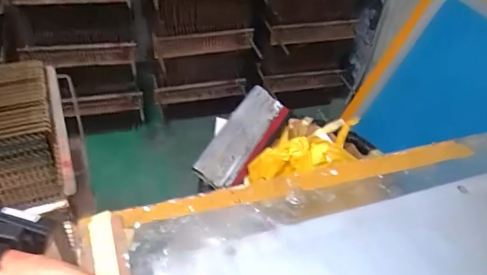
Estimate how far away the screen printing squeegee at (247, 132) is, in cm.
104.9
